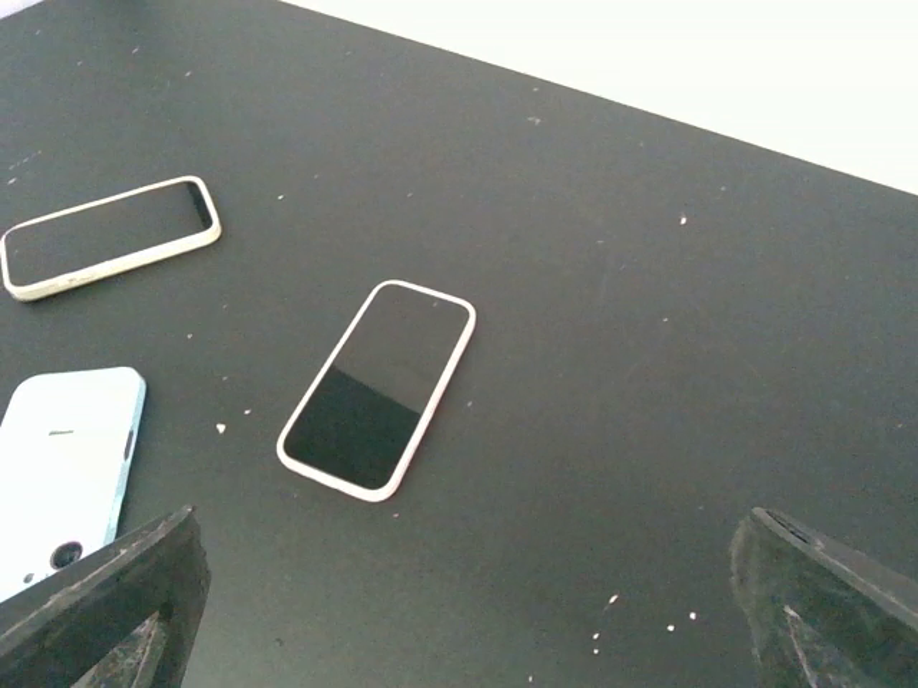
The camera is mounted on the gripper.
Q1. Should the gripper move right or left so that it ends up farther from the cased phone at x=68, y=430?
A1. right

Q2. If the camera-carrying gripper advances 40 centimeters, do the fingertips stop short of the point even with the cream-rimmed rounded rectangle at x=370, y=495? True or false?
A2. False

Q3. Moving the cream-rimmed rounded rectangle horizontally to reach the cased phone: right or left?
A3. left

